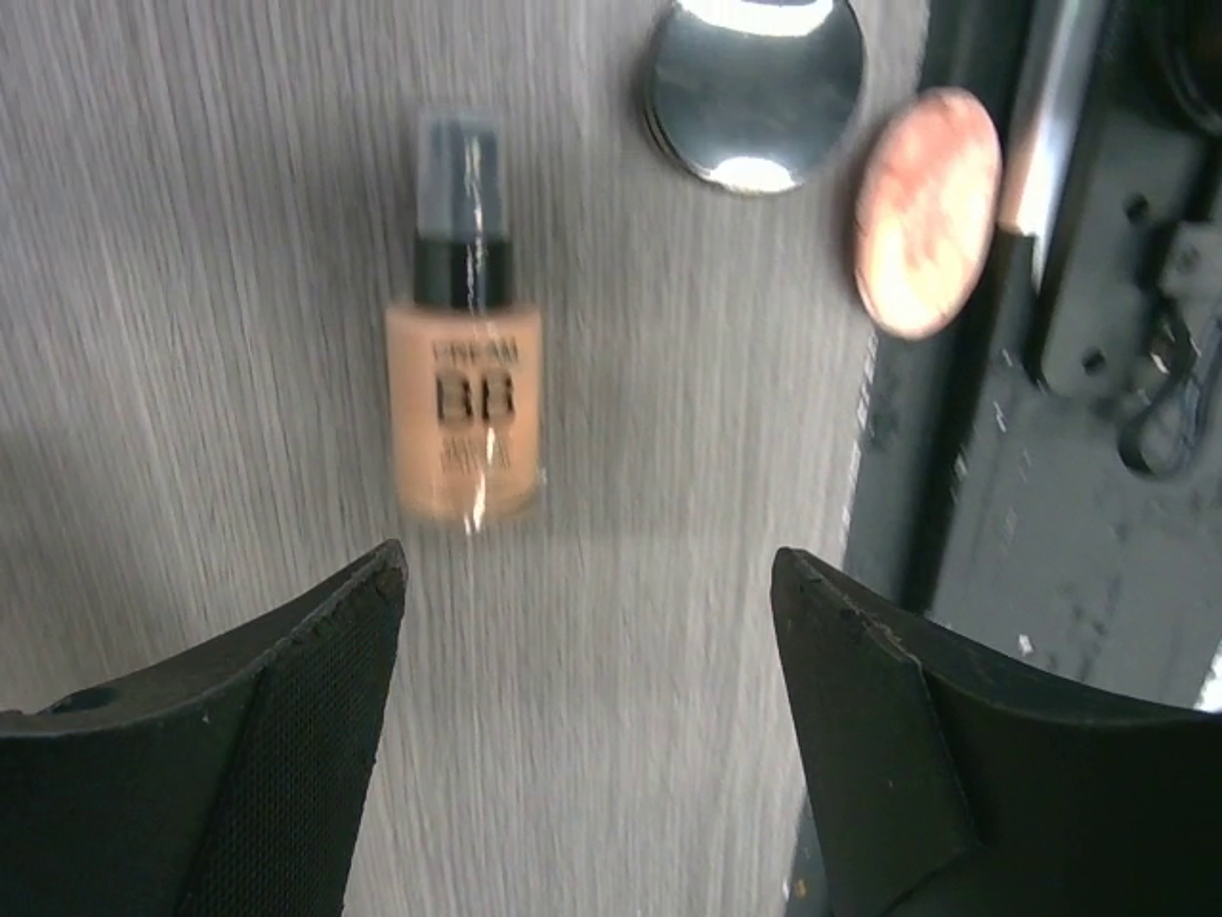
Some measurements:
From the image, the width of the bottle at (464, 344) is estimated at 3.5 cm.
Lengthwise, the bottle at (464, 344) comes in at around 9.3 cm.
